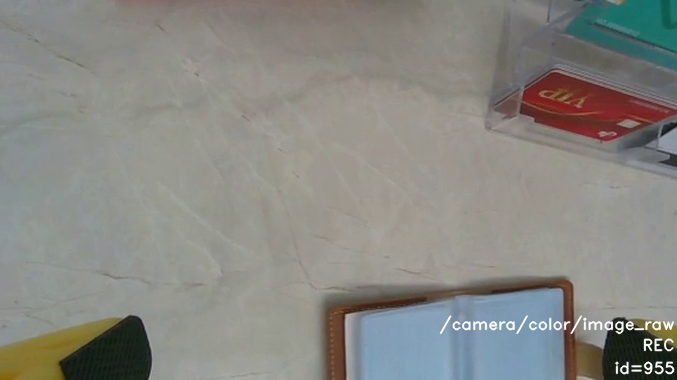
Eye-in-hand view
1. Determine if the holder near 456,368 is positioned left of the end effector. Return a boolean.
false
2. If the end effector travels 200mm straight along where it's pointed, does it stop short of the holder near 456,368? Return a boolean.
false
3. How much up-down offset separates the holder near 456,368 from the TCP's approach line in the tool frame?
down by 145mm
